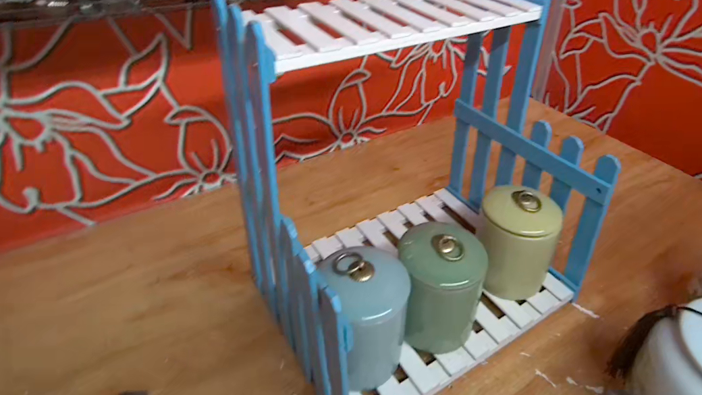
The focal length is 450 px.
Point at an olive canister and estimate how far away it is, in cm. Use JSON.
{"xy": [518, 233], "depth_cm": 43.1}
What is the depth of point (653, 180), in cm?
69.8
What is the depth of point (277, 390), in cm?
40.1
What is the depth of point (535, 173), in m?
0.496
